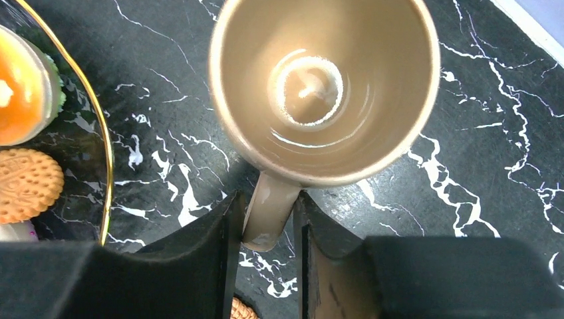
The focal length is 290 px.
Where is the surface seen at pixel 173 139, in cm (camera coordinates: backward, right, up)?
(-19.5, -7.4, 1.6)

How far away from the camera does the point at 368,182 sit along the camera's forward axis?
201mm

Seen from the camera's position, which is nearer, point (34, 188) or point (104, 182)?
point (34, 188)

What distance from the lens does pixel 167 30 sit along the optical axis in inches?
7.33

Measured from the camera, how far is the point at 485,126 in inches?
7.76

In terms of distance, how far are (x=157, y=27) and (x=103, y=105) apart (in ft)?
0.206

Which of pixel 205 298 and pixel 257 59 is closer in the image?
pixel 205 298

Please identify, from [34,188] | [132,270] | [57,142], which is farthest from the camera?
[57,142]

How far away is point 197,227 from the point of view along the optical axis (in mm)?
93

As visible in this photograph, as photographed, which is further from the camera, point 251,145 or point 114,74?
point 114,74

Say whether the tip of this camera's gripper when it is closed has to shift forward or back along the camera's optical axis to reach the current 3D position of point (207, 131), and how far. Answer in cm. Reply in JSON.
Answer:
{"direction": "forward", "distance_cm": 4.6}

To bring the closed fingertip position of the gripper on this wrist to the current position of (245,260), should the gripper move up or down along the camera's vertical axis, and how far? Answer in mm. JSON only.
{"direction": "down", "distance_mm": 53}

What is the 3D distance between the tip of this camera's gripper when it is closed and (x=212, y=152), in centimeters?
6.7

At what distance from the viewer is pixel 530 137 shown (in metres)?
0.199

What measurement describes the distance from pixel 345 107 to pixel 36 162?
0.191 m

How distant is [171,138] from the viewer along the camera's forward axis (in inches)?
7.69

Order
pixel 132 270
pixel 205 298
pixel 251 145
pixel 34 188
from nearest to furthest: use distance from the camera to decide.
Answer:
pixel 132 270
pixel 205 298
pixel 251 145
pixel 34 188

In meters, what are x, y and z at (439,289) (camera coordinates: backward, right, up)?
(-0.030, 0.017, -0.014)

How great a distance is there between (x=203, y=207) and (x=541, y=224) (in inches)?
9.59

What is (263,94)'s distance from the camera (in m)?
0.134

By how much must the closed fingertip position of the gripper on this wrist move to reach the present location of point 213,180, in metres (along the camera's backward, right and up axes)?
(-0.050, -0.040, 0.005)

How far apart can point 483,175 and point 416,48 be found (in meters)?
0.138

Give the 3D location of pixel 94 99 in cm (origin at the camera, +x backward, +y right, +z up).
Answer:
(-15.5, -10.2, 3.4)

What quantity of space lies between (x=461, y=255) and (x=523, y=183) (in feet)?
0.747

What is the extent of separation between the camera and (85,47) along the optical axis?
0.186 m

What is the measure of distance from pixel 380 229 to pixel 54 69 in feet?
0.774

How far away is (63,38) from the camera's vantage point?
18.6 centimetres
